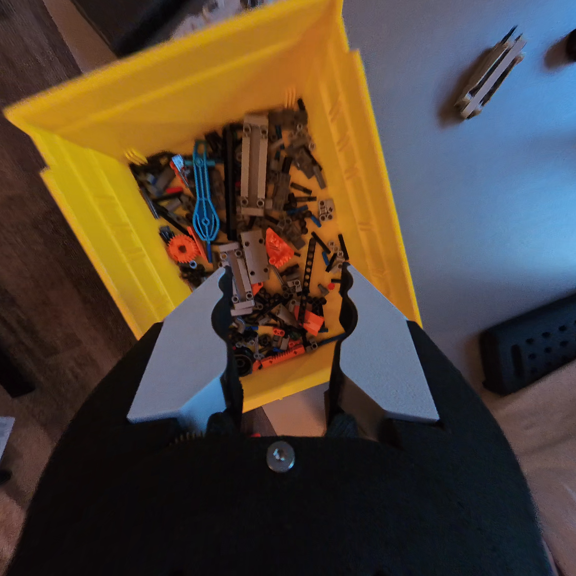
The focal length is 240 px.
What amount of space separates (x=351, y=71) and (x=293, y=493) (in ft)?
0.707

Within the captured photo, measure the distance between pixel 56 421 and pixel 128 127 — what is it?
58.27 inches

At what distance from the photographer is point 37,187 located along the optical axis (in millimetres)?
863

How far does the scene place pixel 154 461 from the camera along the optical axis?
0.163 ft

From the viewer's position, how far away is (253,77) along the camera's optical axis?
185 mm

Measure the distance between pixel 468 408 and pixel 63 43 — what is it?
131.8 cm

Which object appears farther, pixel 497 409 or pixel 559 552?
pixel 497 409

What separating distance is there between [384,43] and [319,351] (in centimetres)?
32.7

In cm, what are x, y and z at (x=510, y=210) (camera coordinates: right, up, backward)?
(26.5, 9.2, -28.7)

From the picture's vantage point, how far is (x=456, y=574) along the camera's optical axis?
0.037 metres

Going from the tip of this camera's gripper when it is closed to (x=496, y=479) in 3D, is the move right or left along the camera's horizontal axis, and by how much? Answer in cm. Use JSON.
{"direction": "right", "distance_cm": 4.3}

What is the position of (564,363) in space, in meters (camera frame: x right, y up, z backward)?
(0.368, -0.101, -0.322)

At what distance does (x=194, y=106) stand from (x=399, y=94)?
204mm

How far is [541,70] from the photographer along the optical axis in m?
0.251

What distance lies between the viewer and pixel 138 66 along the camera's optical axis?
143 millimetres

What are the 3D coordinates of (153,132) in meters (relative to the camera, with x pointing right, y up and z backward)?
(-0.114, 0.132, -0.205)

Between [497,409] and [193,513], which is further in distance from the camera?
[497,409]

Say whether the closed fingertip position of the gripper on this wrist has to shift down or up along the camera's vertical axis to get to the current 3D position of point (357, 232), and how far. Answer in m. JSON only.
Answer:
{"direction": "up", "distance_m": 0.040}

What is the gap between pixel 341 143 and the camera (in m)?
0.198

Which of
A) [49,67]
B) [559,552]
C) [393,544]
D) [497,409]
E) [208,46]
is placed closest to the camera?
[393,544]

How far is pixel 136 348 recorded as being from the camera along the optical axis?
8.0cm

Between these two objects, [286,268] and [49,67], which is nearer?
[286,268]

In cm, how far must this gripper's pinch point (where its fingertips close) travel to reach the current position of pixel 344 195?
12.3

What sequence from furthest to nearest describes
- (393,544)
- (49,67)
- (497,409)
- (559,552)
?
(49,67) > (497,409) > (559,552) > (393,544)

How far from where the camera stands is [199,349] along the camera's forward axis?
0.080 meters

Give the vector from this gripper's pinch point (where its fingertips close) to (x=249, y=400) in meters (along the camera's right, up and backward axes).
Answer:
(-0.041, -0.138, -0.112)

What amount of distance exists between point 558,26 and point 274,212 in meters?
0.338
